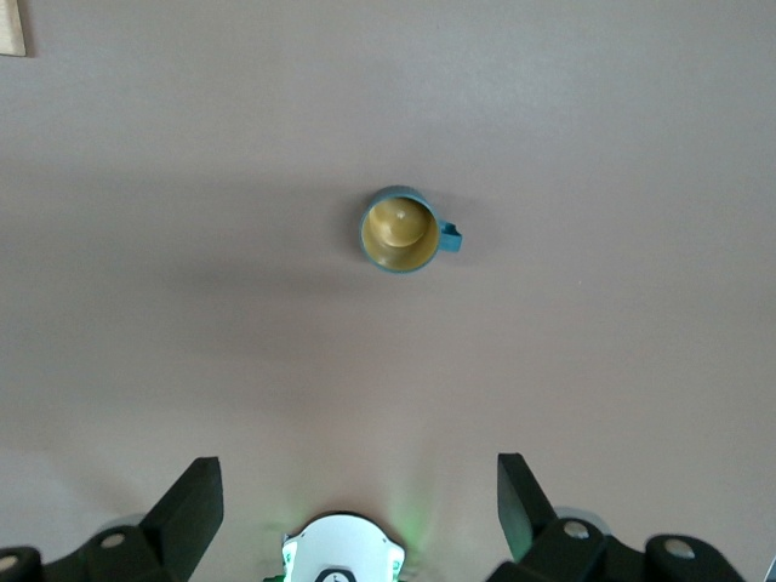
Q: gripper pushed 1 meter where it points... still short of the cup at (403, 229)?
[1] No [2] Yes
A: 1
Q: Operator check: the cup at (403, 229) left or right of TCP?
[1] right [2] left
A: 1
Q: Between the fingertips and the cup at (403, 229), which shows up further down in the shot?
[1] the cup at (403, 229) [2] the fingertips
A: 2
